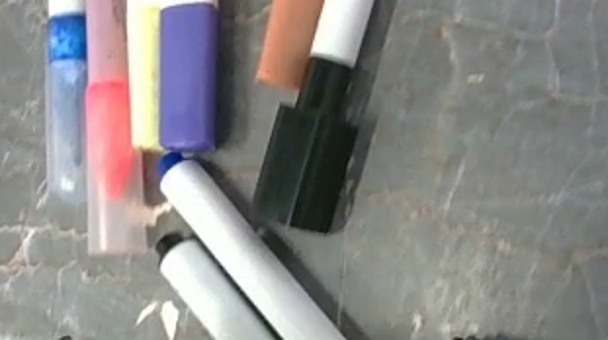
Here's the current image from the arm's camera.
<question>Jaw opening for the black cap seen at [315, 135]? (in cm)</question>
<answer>1.6 cm</answer>
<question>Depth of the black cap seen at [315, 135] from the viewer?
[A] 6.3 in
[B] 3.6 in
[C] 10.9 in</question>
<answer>A</answer>
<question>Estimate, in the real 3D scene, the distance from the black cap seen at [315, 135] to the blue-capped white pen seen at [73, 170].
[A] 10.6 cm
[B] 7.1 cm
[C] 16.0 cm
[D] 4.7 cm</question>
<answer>B</answer>
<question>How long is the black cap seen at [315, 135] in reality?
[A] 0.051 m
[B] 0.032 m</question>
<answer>B</answer>
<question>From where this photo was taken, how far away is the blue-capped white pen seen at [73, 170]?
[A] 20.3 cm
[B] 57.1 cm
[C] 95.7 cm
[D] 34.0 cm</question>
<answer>A</answer>
